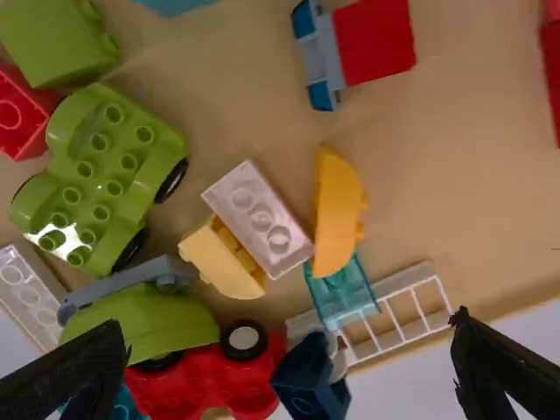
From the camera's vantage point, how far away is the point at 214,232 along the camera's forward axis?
0.558ft

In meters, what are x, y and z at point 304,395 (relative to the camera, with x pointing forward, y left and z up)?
(0.179, -0.009, -0.096)

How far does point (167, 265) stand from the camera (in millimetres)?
178

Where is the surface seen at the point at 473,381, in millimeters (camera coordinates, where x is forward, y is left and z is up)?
(84, -46, -42)

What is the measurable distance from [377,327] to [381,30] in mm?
168

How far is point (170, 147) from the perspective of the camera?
0.17 meters

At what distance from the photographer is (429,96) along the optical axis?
0.18 metres

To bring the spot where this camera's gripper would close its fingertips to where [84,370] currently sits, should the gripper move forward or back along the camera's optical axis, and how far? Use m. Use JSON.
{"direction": "back", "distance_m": 0.019}

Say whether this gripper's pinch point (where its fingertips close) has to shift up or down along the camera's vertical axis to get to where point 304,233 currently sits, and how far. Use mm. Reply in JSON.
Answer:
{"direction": "up", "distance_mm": 24}

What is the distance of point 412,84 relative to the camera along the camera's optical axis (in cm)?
17.6

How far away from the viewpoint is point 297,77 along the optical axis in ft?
0.58

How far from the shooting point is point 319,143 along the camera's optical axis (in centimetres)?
18.6

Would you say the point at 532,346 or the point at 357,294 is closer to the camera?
the point at 357,294

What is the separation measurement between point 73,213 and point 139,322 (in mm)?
68

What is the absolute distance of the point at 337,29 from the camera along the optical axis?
14.9 centimetres

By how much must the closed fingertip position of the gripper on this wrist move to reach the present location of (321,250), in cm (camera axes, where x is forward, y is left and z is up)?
(7.8, -1.7, 1.6)

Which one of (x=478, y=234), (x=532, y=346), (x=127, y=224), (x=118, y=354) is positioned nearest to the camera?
(x=118, y=354)

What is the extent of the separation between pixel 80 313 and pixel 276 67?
157 millimetres

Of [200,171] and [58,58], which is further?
[200,171]

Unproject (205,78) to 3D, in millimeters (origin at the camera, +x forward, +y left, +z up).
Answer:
(176, 43, 70)

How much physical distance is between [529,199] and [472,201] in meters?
0.03

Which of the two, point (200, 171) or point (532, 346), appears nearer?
point (200, 171)

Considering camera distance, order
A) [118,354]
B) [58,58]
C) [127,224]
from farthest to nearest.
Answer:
[127,224] > [58,58] > [118,354]

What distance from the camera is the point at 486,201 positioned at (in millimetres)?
197

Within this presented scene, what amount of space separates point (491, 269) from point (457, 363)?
144 millimetres

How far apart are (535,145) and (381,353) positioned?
0.503 ft

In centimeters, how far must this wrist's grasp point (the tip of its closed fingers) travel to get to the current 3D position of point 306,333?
12.1
